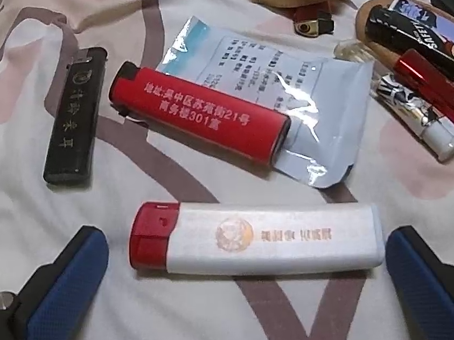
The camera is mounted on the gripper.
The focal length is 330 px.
Which way should the black lighter near [76, 123] slide to get farther from the centre of the photo, right or left?
Options: right | left

left

After turning this image a quarter turn counterclockwise, is the red cap near [154, 238] below or above the plastic pouch near [291, 91]?
Options: below | above

below

Suppose a light puff of air blows the black lighter near [76, 123] slightly toward the camera's right. Do the black lighter near [76, 123] and the plastic pouch near [291, 91] end up further apart or closer together?
Options: further apart | closer together

closer together

When handing tools across in bottom-to-top image order, which of the plastic pouch near [291, 91] or the red cap near [154, 238] passes over first?
Options: the red cap | the plastic pouch

the red cap

Of the two upright gridlines in a rule-of-thirds overlay, which one, right or left, is closer to the red cap near [154, 238]?
Options: left | right

left

